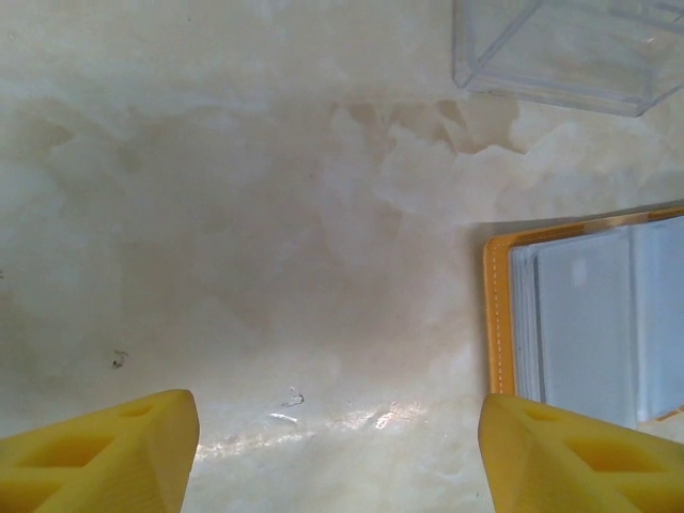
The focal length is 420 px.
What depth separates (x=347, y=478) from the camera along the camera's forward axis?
0.152 m

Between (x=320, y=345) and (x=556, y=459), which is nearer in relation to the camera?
(x=556, y=459)

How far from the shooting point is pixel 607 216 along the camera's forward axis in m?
0.194

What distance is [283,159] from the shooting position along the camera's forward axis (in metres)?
0.138

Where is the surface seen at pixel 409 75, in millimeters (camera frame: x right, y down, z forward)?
(27, -68, 153)

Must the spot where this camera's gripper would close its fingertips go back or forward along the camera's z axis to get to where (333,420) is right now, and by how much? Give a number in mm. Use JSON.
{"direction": "forward", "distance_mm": 56}

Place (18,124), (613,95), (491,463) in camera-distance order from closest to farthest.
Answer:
(491,463), (18,124), (613,95)

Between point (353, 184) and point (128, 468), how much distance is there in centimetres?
10.9

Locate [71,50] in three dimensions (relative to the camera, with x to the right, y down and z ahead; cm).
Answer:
(-7.3, -5.8, 11.6)

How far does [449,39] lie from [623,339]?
5.87 inches

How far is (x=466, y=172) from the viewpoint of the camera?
16.4 centimetres

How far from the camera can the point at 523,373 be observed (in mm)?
165

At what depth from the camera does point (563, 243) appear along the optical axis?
0.167m

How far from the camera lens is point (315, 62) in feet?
0.461

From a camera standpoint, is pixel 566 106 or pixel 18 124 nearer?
pixel 18 124

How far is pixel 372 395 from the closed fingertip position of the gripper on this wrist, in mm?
64

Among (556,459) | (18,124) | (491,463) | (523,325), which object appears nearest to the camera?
(556,459)

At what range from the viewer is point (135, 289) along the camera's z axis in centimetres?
12.4

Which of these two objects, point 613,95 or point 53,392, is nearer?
point 53,392

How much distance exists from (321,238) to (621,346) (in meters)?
0.146

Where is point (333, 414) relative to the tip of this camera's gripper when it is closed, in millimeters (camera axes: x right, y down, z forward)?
(-1, 20, 55)

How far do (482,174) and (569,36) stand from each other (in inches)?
2.98

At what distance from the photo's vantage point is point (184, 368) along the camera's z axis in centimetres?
13.0

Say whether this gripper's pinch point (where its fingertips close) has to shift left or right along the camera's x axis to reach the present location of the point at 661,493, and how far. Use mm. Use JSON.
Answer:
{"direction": "right", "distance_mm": 44}

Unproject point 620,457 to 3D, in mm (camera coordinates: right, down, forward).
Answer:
(48, 33, 69)

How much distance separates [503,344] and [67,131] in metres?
0.165

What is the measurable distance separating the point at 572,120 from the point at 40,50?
19.7 centimetres
